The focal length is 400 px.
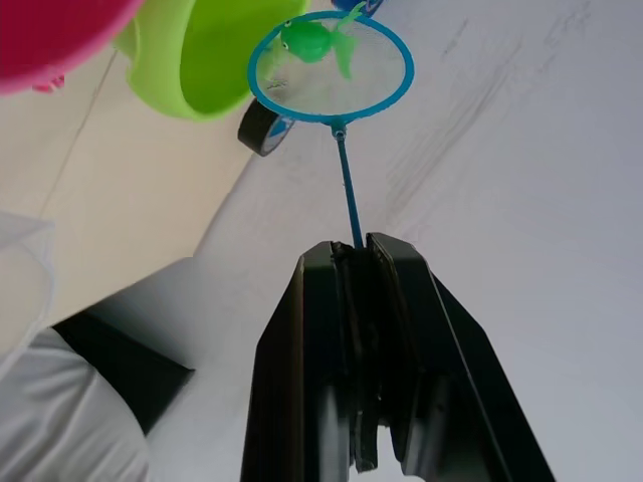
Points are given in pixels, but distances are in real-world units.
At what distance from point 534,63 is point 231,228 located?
0.57m

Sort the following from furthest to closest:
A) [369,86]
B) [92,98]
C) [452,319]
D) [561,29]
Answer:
[561,29], [92,98], [369,86], [452,319]

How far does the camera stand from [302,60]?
0.598 feet

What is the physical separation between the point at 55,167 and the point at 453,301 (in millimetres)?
330

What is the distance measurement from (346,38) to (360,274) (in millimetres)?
144

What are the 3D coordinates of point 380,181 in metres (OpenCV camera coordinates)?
(0.101, -0.097, 0.677)

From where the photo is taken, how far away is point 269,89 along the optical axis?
0.634 ft

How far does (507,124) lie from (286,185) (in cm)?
37.7

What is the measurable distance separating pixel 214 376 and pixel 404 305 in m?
0.84

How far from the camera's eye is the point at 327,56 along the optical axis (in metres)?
0.18

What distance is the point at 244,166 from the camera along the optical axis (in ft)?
2.31

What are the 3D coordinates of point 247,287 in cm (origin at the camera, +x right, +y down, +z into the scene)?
(-14.4, 9.7, 76.8)

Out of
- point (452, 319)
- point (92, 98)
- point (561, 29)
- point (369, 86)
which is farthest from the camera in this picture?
point (561, 29)

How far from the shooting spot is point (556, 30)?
0.58 metres

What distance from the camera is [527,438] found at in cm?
5.8

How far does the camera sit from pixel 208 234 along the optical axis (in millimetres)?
759

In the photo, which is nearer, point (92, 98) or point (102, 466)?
point (92, 98)

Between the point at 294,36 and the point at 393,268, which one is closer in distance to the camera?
the point at 393,268

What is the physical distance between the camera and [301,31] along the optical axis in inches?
7.61

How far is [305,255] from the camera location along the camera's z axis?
3.18 inches

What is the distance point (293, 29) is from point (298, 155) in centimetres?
49.0

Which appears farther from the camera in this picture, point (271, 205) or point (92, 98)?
point (271, 205)

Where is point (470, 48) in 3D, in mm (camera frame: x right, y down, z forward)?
(232, -293, 604)
